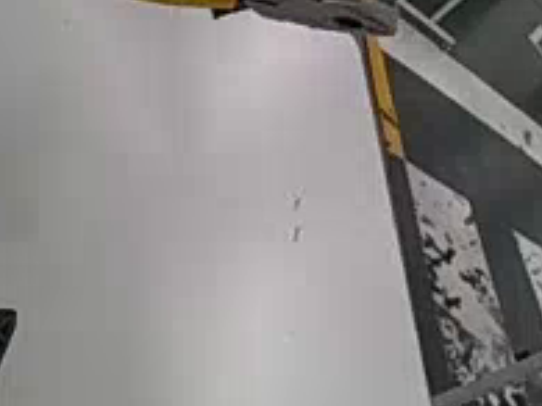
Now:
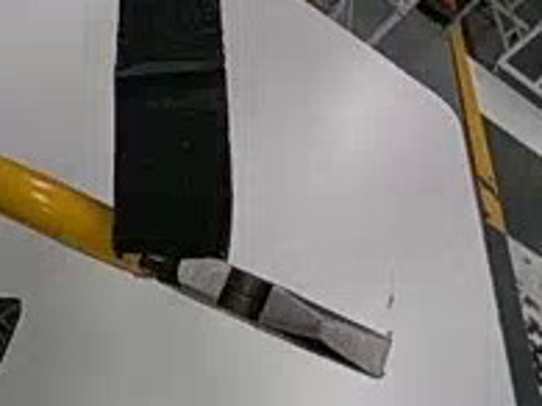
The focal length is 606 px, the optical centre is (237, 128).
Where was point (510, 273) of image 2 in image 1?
[408, 196]
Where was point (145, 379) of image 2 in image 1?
[76, 275]
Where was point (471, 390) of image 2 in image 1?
[367, 277]
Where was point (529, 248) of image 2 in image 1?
[426, 173]
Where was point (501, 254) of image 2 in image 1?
[400, 179]
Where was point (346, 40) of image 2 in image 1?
out of view
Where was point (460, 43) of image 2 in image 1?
out of view
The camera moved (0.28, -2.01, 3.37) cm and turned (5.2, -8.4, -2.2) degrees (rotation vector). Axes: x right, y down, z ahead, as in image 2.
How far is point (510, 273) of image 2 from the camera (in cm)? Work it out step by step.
In image 1: (408, 196)
Lens distortion: small
Without the rotation = (408, 196) rotated by (-5.2, 8.4, 2.2) degrees = (508, 267)
Disparity in y = 267 - 273 = -6 px, too small to triangulate
Estimated depth ~ 213.8 cm
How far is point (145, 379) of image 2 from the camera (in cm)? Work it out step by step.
In image 1: (76, 275)
Lens distortion: small
Without the rotation = (76, 275) rotated by (-5.2, 8.4, 2.2) degrees = (159, 325)
Disparity in y = 325 - 379 = -54 px
Pixels from centre = 325 - 128 = 197 px
Depth = (focal length * move down - pixels from centre * move ahead) / disparity = (606 * (-2.01) - 197 * 3.37) / (-54) = (-1218.06 - 663.89) / (-54) = -1881.95 / (-54) = 34.9 cm
